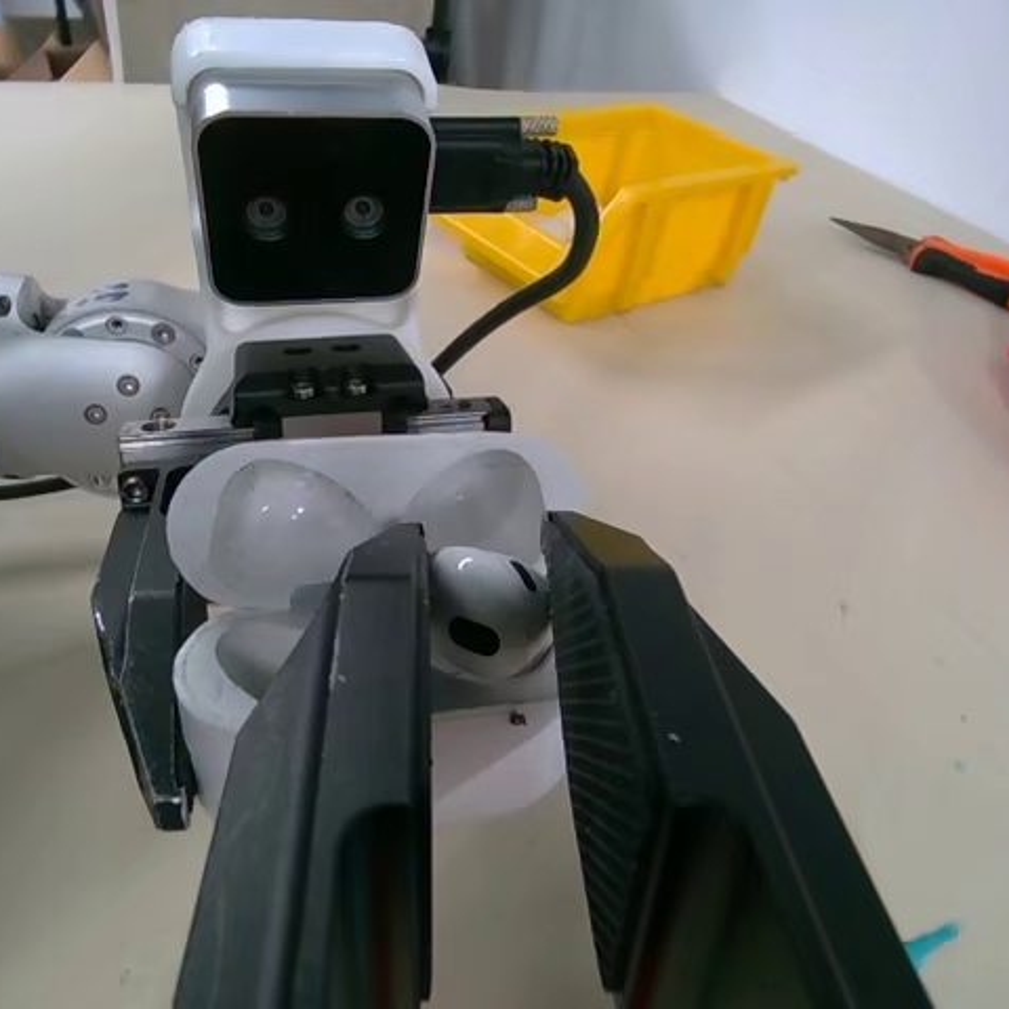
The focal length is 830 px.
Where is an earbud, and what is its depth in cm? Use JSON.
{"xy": [490, 604], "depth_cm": 10.4}
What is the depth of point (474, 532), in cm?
11.6
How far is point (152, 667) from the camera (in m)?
0.121
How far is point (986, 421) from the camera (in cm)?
41.9
